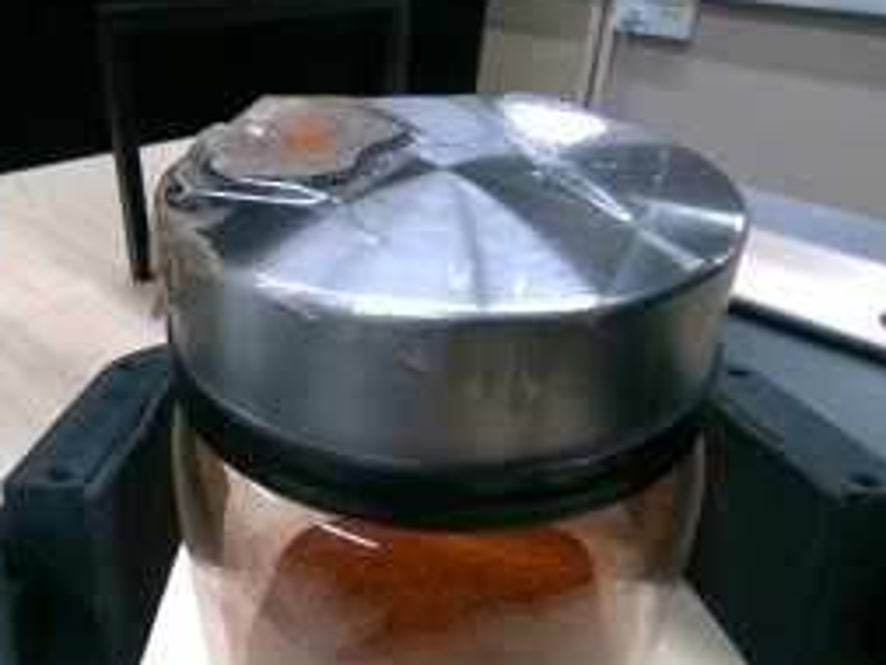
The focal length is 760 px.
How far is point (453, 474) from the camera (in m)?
0.067
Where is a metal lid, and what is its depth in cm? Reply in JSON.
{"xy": [450, 260], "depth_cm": 6.7}
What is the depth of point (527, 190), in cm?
7.8
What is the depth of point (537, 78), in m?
1.978
